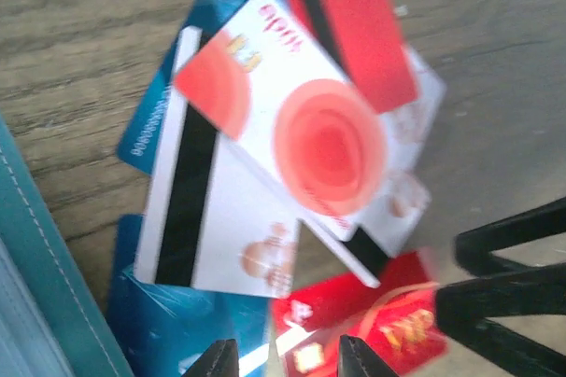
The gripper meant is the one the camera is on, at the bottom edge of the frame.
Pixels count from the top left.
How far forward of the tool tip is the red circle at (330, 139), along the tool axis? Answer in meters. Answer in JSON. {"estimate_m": 0.074}
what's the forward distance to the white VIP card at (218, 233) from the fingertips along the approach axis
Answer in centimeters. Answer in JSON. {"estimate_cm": 4.0}
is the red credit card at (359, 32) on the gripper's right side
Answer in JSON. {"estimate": true}
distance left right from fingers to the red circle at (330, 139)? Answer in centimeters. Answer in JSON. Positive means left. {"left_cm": -1.6}
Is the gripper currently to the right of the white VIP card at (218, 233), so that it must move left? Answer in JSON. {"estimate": true}
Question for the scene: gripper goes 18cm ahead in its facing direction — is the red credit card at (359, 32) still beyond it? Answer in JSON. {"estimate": false}
